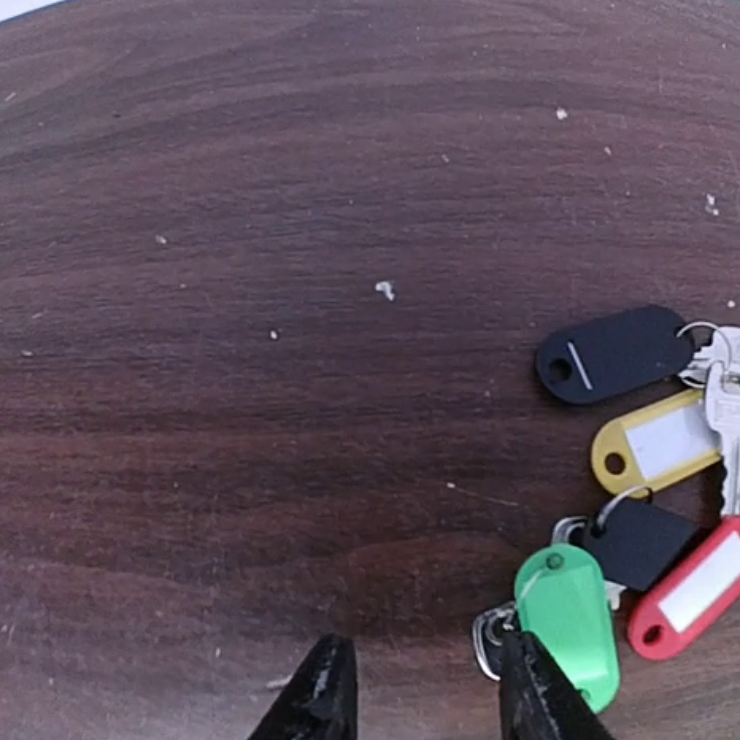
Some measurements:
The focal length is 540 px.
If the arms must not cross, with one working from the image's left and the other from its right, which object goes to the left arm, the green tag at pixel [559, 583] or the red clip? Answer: The green tag.
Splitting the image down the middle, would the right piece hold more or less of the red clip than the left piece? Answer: More.
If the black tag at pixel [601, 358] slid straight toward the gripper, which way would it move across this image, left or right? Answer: Left.
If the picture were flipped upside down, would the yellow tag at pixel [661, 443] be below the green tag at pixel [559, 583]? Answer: Yes.
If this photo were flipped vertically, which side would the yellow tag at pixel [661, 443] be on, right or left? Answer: Right.
